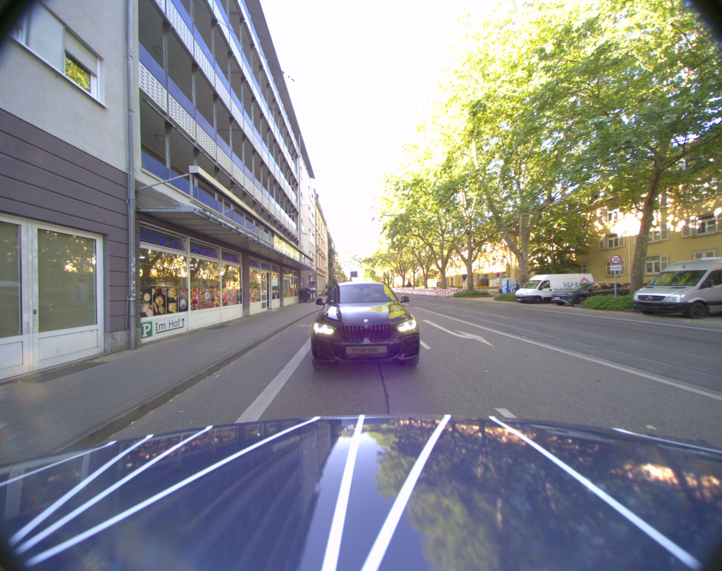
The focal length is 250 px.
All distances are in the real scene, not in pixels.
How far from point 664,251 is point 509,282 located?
12232 mm

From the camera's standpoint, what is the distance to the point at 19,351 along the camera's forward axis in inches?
153

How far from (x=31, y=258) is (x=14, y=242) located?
309 millimetres

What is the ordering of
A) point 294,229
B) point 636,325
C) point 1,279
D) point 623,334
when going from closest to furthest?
point 1,279 → point 623,334 → point 636,325 → point 294,229

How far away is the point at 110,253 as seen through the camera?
5258 mm

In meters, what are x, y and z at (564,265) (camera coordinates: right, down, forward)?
(23.72, -2.67, 29.80)

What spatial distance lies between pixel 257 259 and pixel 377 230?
65.2 metres

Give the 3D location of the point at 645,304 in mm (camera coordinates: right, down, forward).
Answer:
(13240, 772, 11855)

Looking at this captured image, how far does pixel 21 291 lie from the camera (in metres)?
3.92

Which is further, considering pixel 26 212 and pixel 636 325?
pixel 636 325

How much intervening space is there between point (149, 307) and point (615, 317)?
18.9 metres

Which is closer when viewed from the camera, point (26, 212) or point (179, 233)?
point (26, 212)

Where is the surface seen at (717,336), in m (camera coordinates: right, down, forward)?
(10.20, 1.39, 7.29)

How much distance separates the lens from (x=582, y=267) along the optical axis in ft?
101

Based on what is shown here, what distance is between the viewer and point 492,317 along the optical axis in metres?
12.4

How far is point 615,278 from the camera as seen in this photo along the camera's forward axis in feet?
88.5

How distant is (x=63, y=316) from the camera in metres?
4.54

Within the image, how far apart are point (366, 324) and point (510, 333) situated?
20.9ft

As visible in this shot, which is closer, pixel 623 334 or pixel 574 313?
pixel 623 334

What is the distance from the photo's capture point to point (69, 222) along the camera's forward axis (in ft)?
14.7

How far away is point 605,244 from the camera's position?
27.9 m

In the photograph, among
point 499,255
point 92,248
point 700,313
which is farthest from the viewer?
point 499,255

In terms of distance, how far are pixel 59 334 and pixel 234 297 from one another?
6.67 m
